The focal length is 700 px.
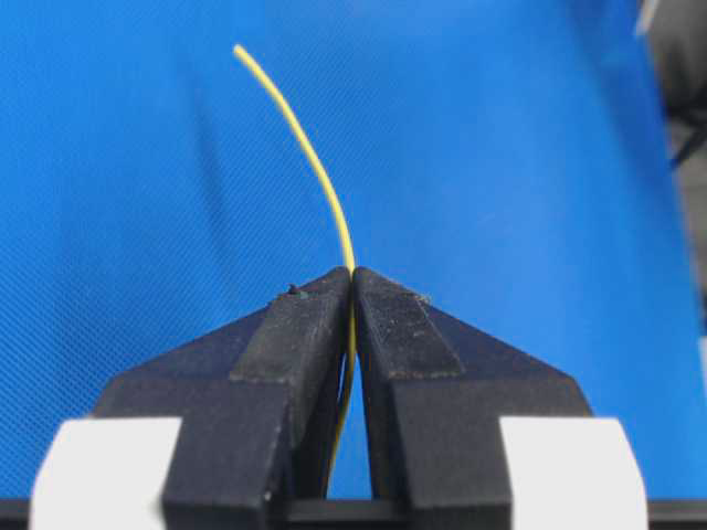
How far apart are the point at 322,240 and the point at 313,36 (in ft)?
0.214

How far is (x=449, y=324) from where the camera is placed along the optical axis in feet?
0.348

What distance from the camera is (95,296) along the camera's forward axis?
0.631ft

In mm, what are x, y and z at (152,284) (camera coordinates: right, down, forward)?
(-53, 7, 199)

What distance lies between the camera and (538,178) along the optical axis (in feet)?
0.816

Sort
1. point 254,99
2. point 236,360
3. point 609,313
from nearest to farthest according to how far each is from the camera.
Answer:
point 236,360 < point 254,99 < point 609,313

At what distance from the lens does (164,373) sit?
0.257ft

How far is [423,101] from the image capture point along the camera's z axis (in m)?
0.236

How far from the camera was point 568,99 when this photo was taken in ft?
0.841

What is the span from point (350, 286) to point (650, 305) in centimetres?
15.3

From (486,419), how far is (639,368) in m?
0.205

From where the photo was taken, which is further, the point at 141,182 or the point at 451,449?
the point at 141,182

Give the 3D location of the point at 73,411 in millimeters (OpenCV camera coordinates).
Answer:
(-71, 40, 185)

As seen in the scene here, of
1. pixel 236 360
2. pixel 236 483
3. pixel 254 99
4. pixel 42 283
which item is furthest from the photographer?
pixel 254 99

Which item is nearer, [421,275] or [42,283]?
[42,283]

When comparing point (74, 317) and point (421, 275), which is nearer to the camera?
point (74, 317)

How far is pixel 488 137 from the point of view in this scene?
0.799 ft

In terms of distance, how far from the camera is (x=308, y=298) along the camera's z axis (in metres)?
0.123

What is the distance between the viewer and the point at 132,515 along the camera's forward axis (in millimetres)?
61

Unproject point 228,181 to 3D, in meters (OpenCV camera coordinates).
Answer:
(-0.034, -0.024, 0.210)

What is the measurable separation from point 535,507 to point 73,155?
0.169m

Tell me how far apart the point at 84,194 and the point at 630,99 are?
0.198 metres

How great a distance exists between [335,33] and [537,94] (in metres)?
0.078
